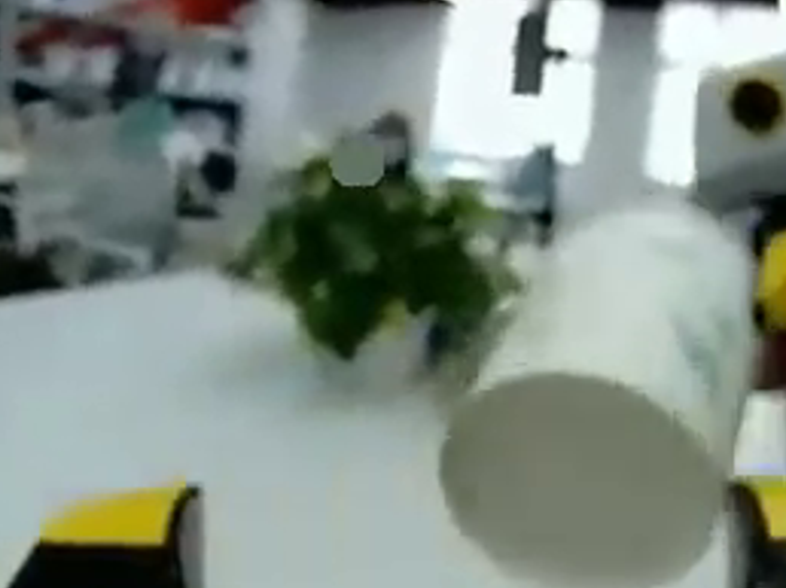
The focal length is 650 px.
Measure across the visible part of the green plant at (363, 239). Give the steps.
Physical span ≈ 32.9 cm
Edges: (292, 176), (470, 334)
Span in pixels = sqrt((470 - 292)^2 + (334 - 176)^2) = 238 px
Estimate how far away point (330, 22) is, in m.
6.807
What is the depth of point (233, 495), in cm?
56.5
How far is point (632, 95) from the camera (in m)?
5.502
